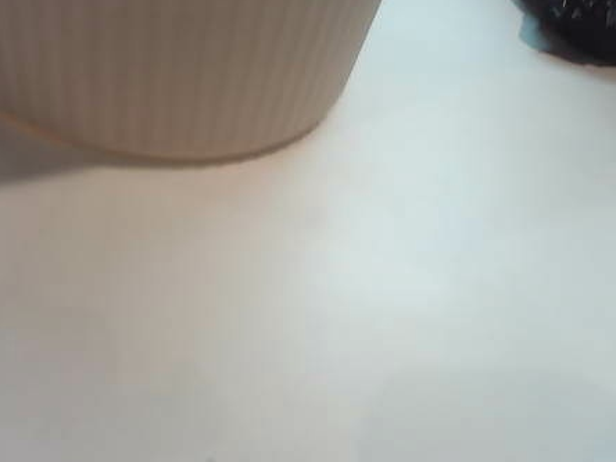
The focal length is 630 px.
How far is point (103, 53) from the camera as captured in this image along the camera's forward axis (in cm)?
21.0

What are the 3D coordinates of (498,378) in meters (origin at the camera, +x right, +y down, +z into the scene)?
(0.069, 0.053, 0.222)

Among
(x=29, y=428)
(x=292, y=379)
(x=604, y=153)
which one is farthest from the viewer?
(x=604, y=153)

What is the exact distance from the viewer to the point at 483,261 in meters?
0.261

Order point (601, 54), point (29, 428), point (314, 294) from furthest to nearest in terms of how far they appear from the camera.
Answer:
point (601, 54), point (314, 294), point (29, 428)

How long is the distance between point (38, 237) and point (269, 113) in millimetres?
97

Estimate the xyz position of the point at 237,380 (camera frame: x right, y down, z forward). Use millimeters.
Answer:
(-22, 47, 197)

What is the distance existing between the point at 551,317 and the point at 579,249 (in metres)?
0.049

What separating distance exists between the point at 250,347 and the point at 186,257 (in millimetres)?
42

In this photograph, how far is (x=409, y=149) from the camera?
11.83 inches

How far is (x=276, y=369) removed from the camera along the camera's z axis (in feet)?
0.666

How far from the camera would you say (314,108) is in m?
0.275

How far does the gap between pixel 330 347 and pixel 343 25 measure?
0.398 ft

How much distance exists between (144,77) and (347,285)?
10.1cm

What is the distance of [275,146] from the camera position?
0.910 ft

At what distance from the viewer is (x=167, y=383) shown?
0.628ft

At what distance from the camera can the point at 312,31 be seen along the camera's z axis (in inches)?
9.05

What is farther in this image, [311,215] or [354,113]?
[354,113]

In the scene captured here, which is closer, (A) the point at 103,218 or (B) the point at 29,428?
(B) the point at 29,428

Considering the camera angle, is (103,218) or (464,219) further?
(464,219)

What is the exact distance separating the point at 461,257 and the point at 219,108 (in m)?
0.114

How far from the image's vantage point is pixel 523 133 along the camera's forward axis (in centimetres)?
33.4

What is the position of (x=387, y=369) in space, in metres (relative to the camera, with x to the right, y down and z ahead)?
(0.027, 0.048, 0.213)
